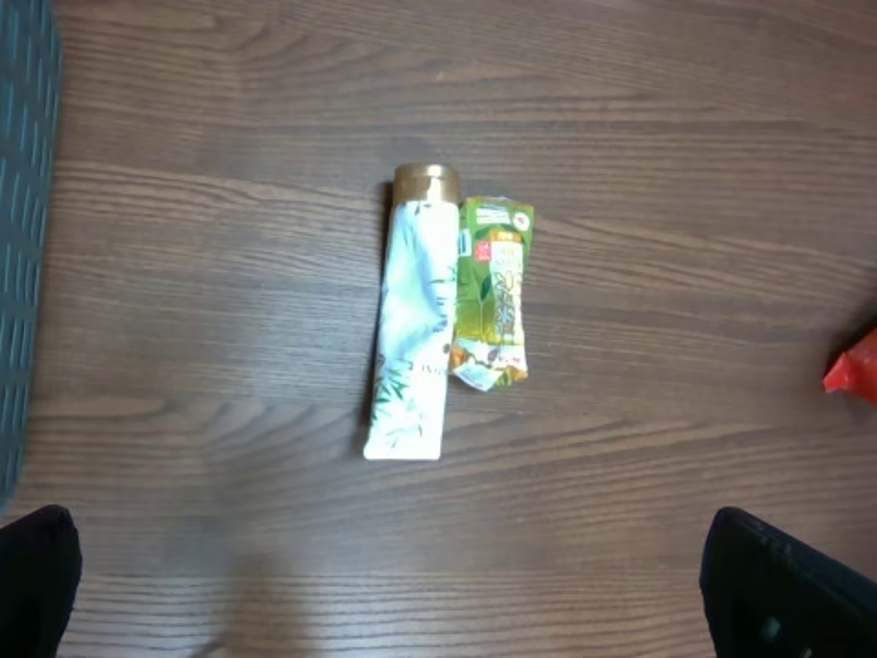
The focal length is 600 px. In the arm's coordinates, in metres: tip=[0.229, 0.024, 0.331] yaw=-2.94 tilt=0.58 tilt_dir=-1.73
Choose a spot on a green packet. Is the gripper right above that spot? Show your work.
Green packet: at (490, 364)
Where the gripper would land: (270, 416)
Error right in the picture ~ 0.150 m
Error up in the picture ~ 0.038 m
Picture right, in the arm's axes = (cos(yaw), sin(yaw)) = (cos(-2.94), sin(-2.94)) = (-0.980, -0.200)
Picture up, in the arm's axes = (-sin(yaw), cos(yaw)) = (0.200, -0.980)
Move = error right * picture right + error up * picture up = 0.150 * (-0.980, -0.200) + 0.038 * (0.200, -0.980) = (-0.139, -0.067) m
Target = tip + move = (0.229, 0.024) + (-0.139, -0.067) = (0.090, -0.043) m
Distance to move = sqrt((-0.139)**2 + (-0.067)**2) = 0.154 m
Lined up (within 0.02 m)? 0.154 >= 0.02, so no
